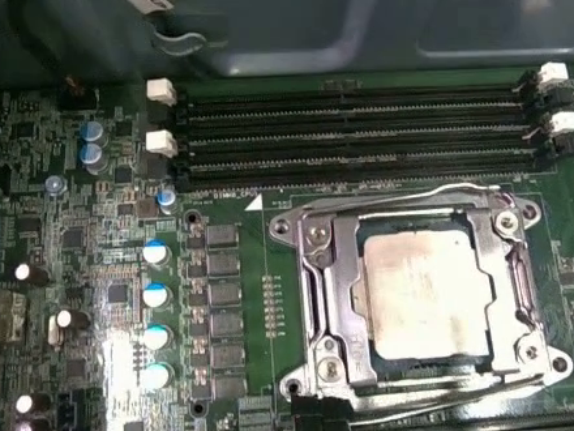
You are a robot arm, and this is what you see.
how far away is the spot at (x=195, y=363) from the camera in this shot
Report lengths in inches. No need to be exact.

7 in

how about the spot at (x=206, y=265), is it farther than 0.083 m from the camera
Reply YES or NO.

YES

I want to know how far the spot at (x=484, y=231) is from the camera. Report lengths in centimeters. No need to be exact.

19 cm

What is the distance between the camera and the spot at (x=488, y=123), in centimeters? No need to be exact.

20 cm

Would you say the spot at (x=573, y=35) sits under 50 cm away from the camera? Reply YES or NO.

YES

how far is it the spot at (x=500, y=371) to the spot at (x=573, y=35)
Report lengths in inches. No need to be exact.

5 in

